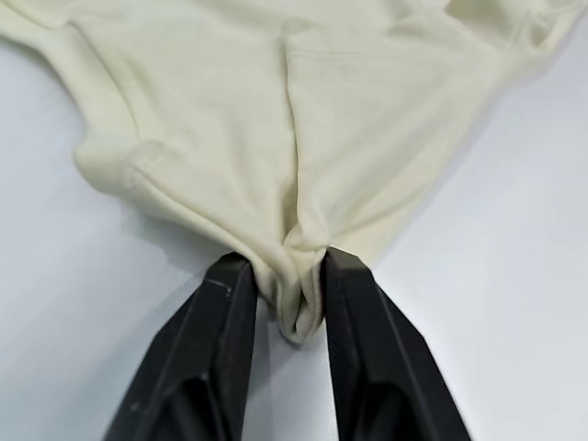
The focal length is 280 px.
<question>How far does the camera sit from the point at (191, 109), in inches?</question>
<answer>4.3</answer>
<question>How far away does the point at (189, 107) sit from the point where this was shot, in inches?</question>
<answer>4.3</answer>
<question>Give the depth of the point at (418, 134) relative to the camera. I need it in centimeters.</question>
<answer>12.1</answer>
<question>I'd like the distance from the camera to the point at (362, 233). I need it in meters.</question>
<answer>0.104</answer>
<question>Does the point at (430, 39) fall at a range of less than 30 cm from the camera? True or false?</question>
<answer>True.</answer>
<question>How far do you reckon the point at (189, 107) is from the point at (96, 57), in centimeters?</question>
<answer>4.4</answer>
